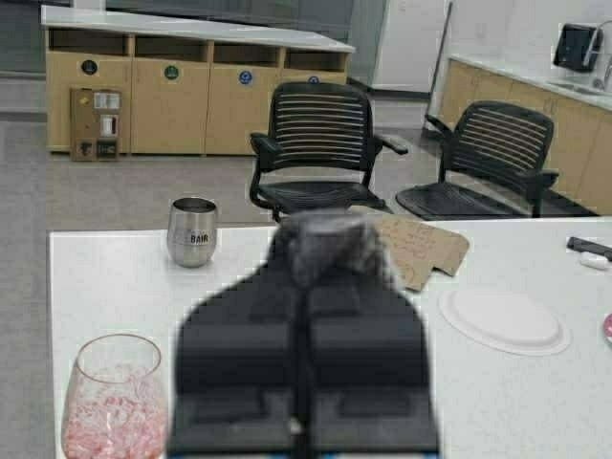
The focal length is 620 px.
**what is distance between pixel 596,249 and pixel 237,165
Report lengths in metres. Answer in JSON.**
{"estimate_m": 2.81}

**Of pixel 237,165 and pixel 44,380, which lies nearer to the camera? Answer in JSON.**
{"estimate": "pixel 44,380"}

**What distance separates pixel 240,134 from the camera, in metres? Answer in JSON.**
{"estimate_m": 3.79}

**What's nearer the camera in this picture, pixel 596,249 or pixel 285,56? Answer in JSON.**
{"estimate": "pixel 596,249"}

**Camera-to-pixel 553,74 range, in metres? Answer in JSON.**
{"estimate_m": 4.42}

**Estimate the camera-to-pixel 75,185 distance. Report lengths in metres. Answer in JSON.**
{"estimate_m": 3.22}

